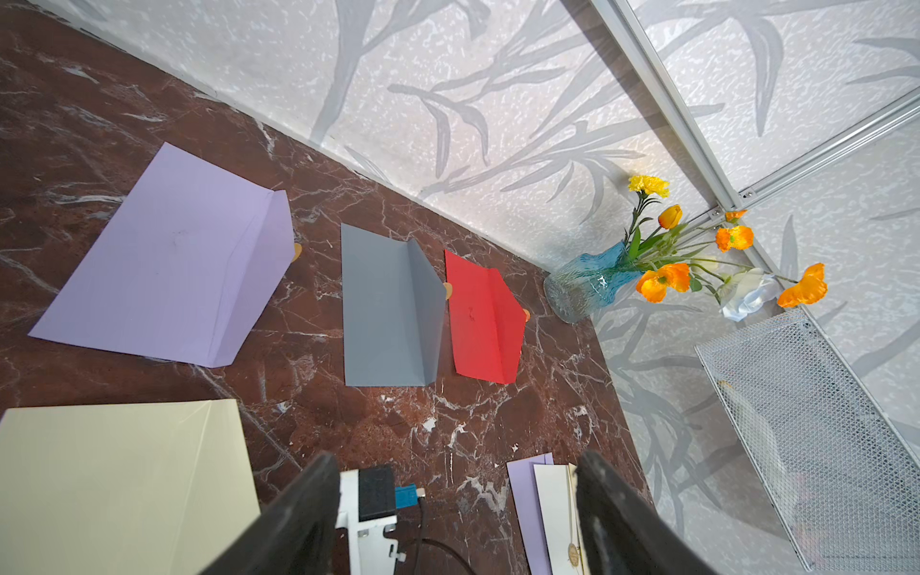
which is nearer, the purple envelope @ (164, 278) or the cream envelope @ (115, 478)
The cream envelope is nearer.
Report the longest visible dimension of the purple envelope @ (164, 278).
I'd guess 21.3 cm.
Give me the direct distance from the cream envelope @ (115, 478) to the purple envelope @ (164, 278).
I get 15.3 cm.
